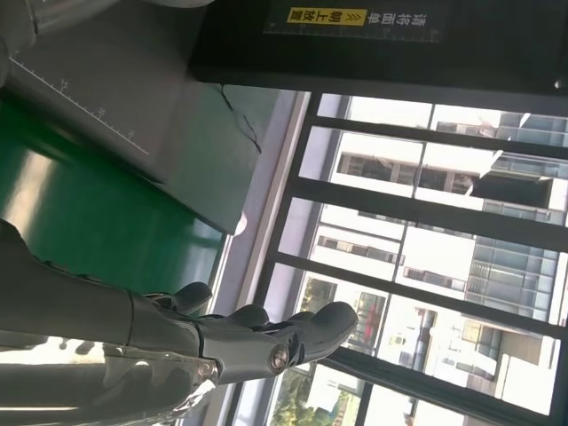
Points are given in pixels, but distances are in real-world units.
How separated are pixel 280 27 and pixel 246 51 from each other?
5.1 cm

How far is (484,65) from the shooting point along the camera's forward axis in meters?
0.39

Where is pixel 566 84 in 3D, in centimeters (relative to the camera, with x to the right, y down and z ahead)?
(25.4, -11.6, 36.4)

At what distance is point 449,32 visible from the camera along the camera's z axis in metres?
0.40

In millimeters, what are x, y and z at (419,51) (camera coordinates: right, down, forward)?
(139, -168, 409)

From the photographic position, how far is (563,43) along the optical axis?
0.37m

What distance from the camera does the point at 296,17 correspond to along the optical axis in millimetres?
467

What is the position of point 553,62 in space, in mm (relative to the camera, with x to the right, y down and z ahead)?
(246, -138, 369)

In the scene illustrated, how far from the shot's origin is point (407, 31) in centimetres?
41.8

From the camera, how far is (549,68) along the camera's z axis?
0.37 metres

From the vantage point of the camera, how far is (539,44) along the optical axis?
0.38 meters

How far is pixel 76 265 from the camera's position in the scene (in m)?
0.49

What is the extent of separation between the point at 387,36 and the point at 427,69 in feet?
0.20

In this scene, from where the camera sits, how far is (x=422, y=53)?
40.8cm
